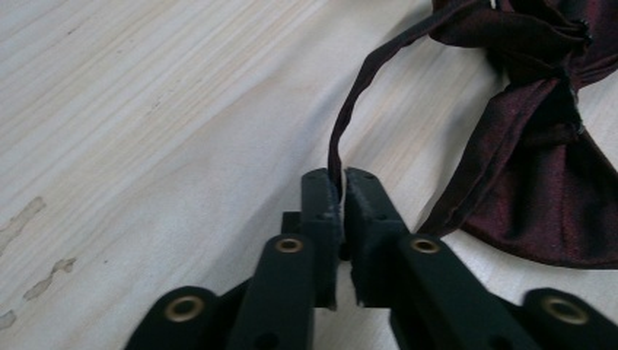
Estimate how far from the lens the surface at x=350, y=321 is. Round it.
11 cm

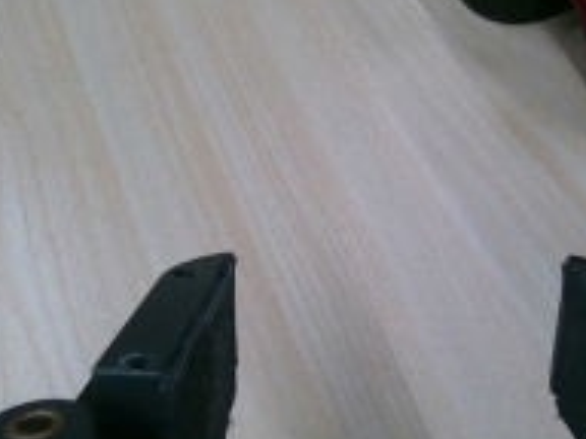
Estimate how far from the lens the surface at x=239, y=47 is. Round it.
22 cm

